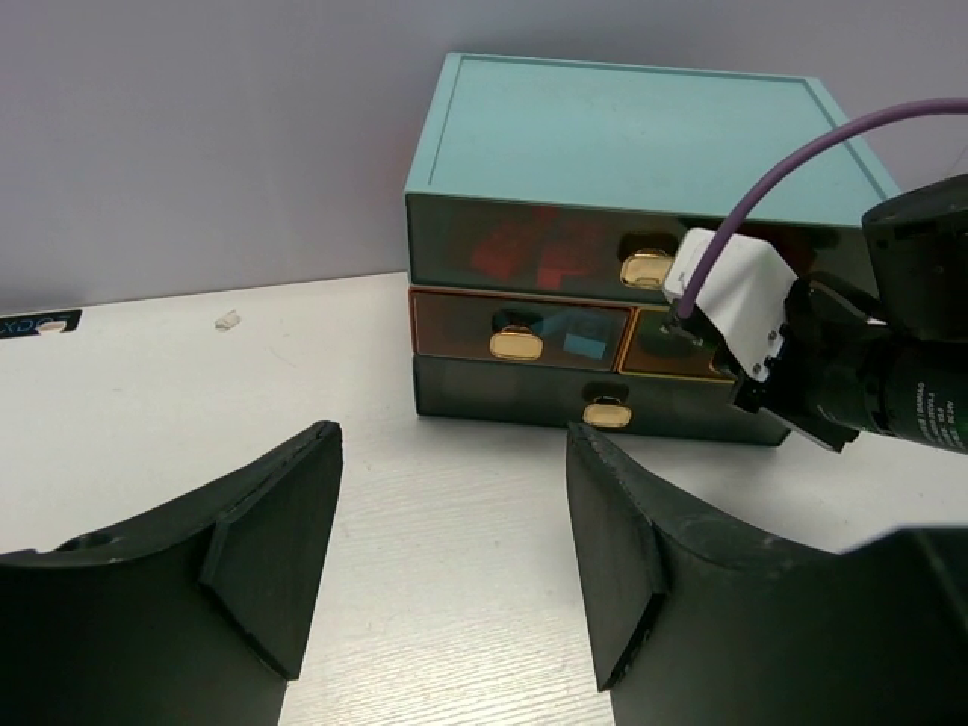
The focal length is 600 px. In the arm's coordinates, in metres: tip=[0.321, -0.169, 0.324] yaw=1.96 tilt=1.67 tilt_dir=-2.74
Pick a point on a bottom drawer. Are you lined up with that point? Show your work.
Bottom drawer: pixel (459, 389)
Spot straight below the gripper: below the picture
Gap right in the picture ≈ 0.006 m
Gap up in the picture ≈ 0.256 m
Picture right, in the arm's axes = (cos(yaw), sin(yaw)) = (cos(1.96), sin(1.96)) = (-0.379, 0.925)
Picture up, in the arm's axes = (-sin(yaw), cos(yaw)) = (-0.925, -0.379)
Move = gap right · picture right + gap up · picture up = 0.006 · (-0.379, 0.925) + 0.256 · (-0.925, -0.379) = (-0.239, -0.091) m
New position = tip + move = (0.321, -0.169) + (-0.239, -0.091) = (0.082, -0.260) m
Length of the move = √((-0.239)² + (-0.091)²) = 0.256 m
Lined up (within 0.02 m)? 0.256 ≥ 0.02, so no
